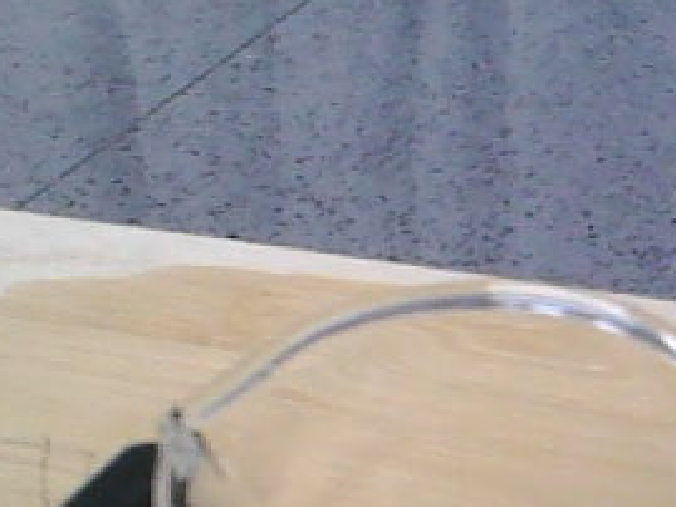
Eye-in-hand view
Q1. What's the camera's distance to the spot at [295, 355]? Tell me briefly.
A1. 117 millimetres, roughly.

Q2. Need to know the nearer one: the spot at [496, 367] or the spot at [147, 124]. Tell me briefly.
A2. The spot at [496, 367] is in front.

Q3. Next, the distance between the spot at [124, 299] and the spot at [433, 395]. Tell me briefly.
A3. About 126 millimetres apart.

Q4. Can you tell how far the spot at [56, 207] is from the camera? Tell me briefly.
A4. About 320 millimetres.

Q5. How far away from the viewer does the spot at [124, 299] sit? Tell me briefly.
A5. It's about 241 millimetres away.

